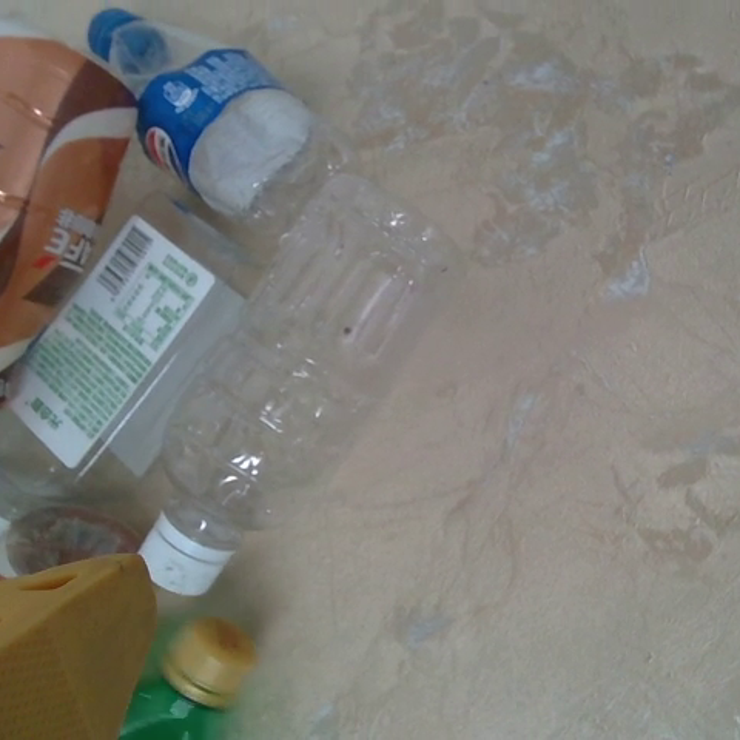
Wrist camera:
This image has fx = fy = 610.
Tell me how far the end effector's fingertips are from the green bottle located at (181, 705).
around 18.0 centimetres

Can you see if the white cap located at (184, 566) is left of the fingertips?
yes

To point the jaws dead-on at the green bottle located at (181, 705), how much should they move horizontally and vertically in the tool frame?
9.8 centimetres to the left, 13.4 centimetres down

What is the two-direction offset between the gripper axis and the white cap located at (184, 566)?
9.7 centimetres to the left, 8.9 centimetres down

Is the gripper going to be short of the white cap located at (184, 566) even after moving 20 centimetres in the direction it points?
no

